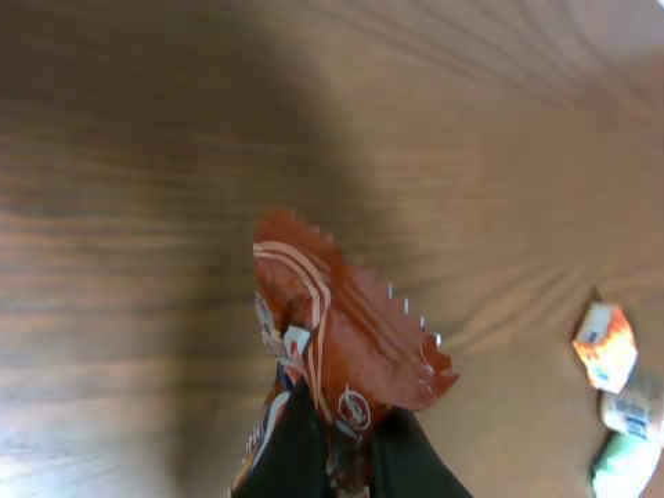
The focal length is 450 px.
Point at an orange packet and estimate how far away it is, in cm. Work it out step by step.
Position in the image: (605, 347)
Edges: (589, 307), (623, 385)
Size in the image = sqrt((623 - 589)**2 + (385 - 307)**2) = 85 px
Real size ~ 8.3 cm
Distance = focal length * real size / size in the image = 450 * 8.3 / 85 = 43.9 cm
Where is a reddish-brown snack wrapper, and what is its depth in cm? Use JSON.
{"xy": [342, 325], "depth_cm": 8.3}
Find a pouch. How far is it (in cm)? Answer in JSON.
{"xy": [612, 468], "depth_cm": 47.1}
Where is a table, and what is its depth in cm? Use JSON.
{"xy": [67, 208], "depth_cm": 16.3}
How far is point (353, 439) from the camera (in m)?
0.078
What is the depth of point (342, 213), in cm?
24.4
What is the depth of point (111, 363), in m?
0.175
